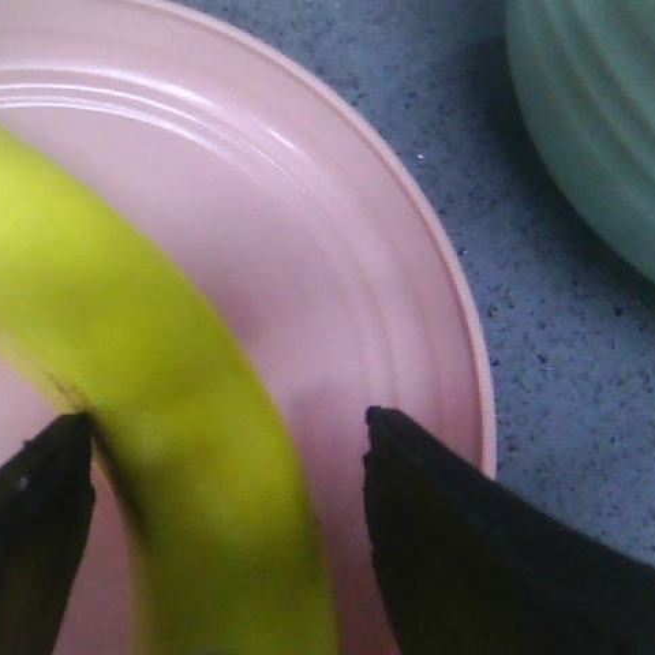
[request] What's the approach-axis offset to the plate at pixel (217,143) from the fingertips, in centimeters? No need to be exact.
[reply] 9cm
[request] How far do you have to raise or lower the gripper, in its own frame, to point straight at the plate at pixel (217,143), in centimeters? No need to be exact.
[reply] up 5cm
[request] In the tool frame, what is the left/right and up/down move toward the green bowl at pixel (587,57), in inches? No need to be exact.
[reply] right 3in / up 3in
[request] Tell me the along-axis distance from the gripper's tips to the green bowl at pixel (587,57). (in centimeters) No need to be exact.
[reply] 5cm
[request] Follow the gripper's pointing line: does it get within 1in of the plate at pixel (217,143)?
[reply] no
